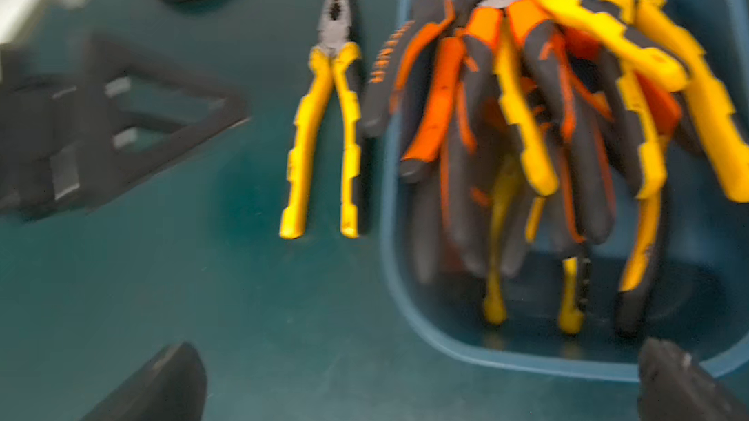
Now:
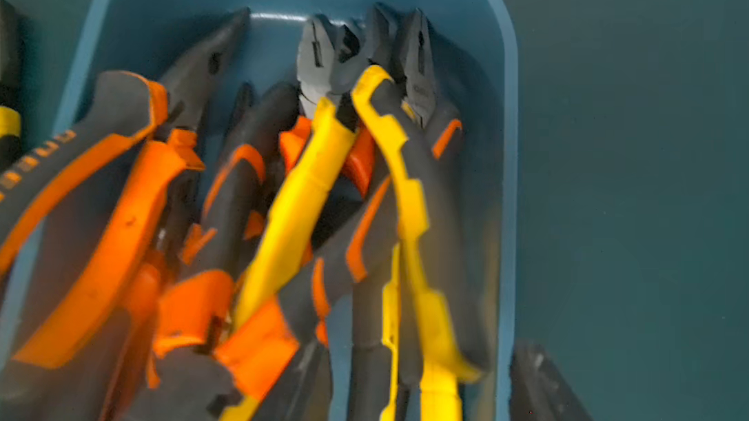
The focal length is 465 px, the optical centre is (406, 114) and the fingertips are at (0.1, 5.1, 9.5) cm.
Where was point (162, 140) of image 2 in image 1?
[450, 35]
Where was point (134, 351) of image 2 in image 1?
[460, 158]
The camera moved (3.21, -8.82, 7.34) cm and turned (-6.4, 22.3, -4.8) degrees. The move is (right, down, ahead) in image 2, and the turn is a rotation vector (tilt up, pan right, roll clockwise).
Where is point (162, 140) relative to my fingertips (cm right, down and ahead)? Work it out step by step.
Match in image 1: (450, 35)
Lens distortion: small
Without the rotation = (450, 35) rotated by (6.4, -22.3, 4.8) degrees = (273, -28)
Disparity in y = -28 − 140 = -168 px
Pixels from centre = -28 − 114 = -142 px
Depth = (focal length × move down − pixels from centre × move ahead) ÷ disparity = (465 × (-8.82) − (-142) × 7.34) ÷ (-168) = (-4101.3 − (-1042.28)) ÷ (-168) = -3059.02 ÷ (-168) = 18.2 cm
Right of the camera = (x − centre x) × depth ÷ focal length = (162 − 406) × 18.2 ÷ 465 = -9.6 cm
Down from the camera = (y − centre y) × depth ÷ focal length = (140 − 114) × 18.2 ÷ 465 = 1.0 cm
Offset = (right, down, depth) − fingertips = (-9.6, 1.0, 18.2) − (0.1, 5.1, 9.5) = (-9.7, -4.1, 8.7) cm
If I closed now, would that point be between the fingertips? no
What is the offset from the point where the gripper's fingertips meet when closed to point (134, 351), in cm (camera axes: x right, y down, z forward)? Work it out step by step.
Match in image 1: (460, 158)
Lens distortion: small
Without the rotation = (460, 158) rotated by (6.4, -22.3, 4.8) degrees = (274, 103)
Disparity in y = 103 − 351 = -248 px
Pixels from centre = 103 − 114 = -11 px
Depth = (focal length × move down − pixels from centre × move ahead) ÷ disparity = (465 × (-8.82) − (-11) × 7.34) ÷ (-248) = (-4101.3 − (-80.74)) ÷ (-248) = -4020.56 ÷ (-248) = 16.2 cm
Right of the camera ≈ -9.6 cm
Down from the camera ≈ 7.7 cm
Offset = (right, down, depth) − fingertips = (-9.6, 7.7, 16.2) − (0.1, 5.1, 9.5) = (-9.7, 2.6, 6.7) cm
If I closed now, would that point be between the fingertips? no
